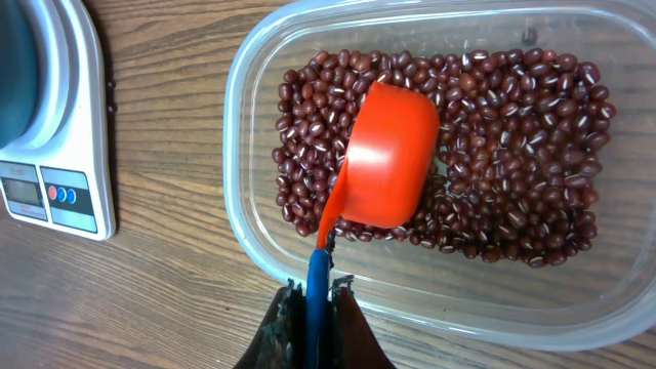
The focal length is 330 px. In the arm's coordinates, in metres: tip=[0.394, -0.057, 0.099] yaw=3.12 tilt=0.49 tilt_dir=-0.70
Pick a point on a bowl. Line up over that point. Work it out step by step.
Bowl: at (575, 306)
Spot straight below the gripper: (386, 234)
Gap right in the picture ≈ 0.089 m
Gap up in the picture ≈ -0.033 m
Picture right, in the arm's axes = (cos(yaw), sin(yaw)) = (cos(3.12), sin(3.12)) = (-1.000, 0.022)
Picture up, in the arm's axes = (-sin(yaw), cos(yaw)) = (-0.022, -1.000)
Move = gap right × picture right + gap up × picture up = 0.089 × (-1.000, 0.022) + (-0.033) × (-0.022, -1.000) = (-0.088, 0.035) m
Goal = tip + move = (0.394, -0.057) + (-0.088, 0.035) = (0.306, -0.022) m
Length of the move = √((-0.088)² + 0.035²) = 0.095 m
Already lined up (within 0.02 m)? 0.095 ≥ 0.02, so no
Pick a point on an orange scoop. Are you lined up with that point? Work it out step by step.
Orange scoop: at (376, 191)
Spot straight below the gripper: (386, 234)
Gap right in the picture ≈ 0.003 m
Gap up in the picture ≈ 0.027 m
Picture right, in the arm's axes = (cos(yaw), sin(yaw)) = (cos(3.12), sin(3.12)) = (-1.000, 0.022)
Picture up, in the arm's axes = (-sin(yaw), cos(yaw)) = (-0.022, -1.000)
Move = gap right × picture right + gap up × picture up = 0.003 × (-1.000, 0.022) + 0.027 × (-0.022, -1.000) = (-0.004, -0.027) m
Goal = tip + move = (0.394, -0.057) + (-0.004, -0.027) = (0.390, -0.084) m
Length of the move = √((-0.004)² + (-0.027)²) = 0.027 m
Lined up (within 0.02 m)? 0.027 ≥ 0.02, so no
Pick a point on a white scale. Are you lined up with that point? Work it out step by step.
White scale: at (55, 186)
Spot straight below the gripper: (386, 234)
Gap right in the picture ≈ -0.299 m
Gap up in the picture ≈ 0.006 m
Picture right, in the arm's axes = (cos(yaw), sin(yaw)) = (cos(3.12), sin(3.12)) = (-1.000, 0.022)
Picture up, in the arm's axes = (-sin(yaw), cos(yaw)) = (-0.022, -1.000)
Move = gap right × picture right + gap up × picture up = -0.299 × (-1.000, 0.022) + 0.006 × (-0.022, -1.000) = (0.299, -0.013) m
Goal = tip + move = (0.394, -0.057) + (0.299, -0.013) = (0.693, -0.070) m
Length of the move = √(0.299² + (-0.013)²) = 0.299 m
Lined up (within 0.02 m)? 0.299 ≥ 0.02, so no
